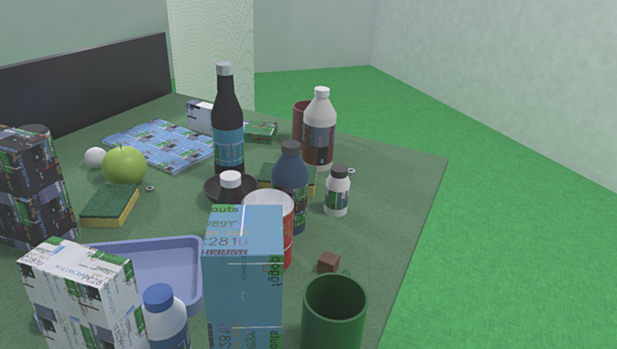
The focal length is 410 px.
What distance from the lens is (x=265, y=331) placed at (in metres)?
0.373

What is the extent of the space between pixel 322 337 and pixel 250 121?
67.6cm

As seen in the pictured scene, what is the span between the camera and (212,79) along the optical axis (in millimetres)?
2694

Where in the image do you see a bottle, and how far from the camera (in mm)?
(319, 131), 828 mm

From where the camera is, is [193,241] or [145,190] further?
[145,190]

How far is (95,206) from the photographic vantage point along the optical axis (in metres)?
0.684

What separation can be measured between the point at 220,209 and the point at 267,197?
0.207 m

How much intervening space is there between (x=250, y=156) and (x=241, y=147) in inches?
4.89

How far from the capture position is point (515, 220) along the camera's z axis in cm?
224.7

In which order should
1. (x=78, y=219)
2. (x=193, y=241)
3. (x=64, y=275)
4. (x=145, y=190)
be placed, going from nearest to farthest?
1. (x=64, y=275)
2. (x=193, y=241)
3. (x=78, y=219)
4. (x=145, y=190)

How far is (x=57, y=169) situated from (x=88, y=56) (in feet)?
1.652

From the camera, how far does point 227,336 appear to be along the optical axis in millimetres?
372

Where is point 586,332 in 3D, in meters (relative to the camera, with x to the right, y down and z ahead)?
(1.090, 0.620, 1.611)

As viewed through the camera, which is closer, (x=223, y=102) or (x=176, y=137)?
(x=223, y=102)

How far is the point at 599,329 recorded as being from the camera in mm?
1626

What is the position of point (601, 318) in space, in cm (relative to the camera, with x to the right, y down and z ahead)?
(119.6, 58.7, 167.9)

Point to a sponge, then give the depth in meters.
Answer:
(109, 206), 0.688 meters

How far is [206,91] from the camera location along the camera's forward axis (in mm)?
2673

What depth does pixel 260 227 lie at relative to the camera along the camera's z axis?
357 mm
